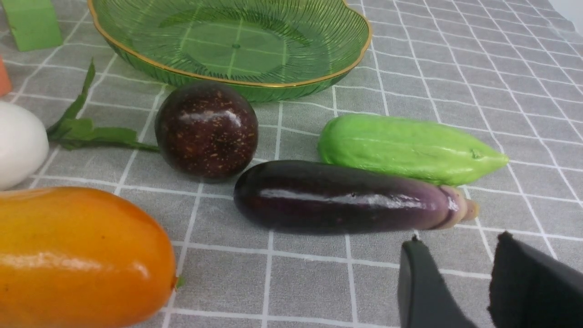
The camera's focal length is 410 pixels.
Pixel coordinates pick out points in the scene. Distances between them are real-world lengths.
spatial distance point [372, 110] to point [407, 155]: 10.7 centimetres.
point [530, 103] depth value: 42.3 centimetres.
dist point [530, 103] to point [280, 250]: 32.5 centimetres.
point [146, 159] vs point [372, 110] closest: Point [146, 159].
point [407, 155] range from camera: 27.3 centimetres.
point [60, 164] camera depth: 26.7 centimetres.
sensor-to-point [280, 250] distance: 24.6 centimetres.
